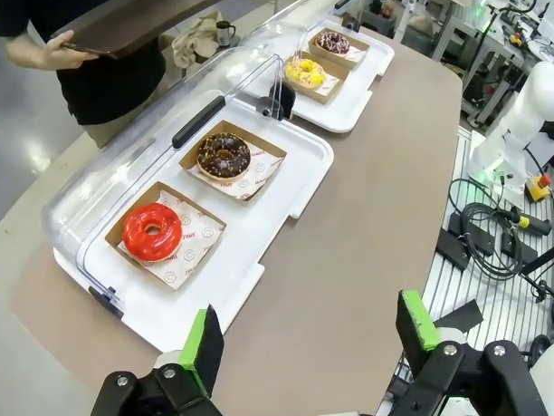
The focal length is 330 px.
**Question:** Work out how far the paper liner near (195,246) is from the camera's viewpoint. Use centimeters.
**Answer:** It's about 48.9 centimeters away.

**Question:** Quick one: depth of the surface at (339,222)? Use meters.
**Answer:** Maybe 0.552 meters.

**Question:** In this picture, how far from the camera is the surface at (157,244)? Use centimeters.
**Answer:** Maybe 44.8 centimeters.

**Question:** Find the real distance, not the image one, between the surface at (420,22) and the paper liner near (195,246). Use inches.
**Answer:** Roughly 96.0 inches.

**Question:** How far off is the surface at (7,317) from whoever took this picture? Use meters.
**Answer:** Looks like 1.111 meters.

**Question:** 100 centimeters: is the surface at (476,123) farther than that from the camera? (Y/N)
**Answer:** Y

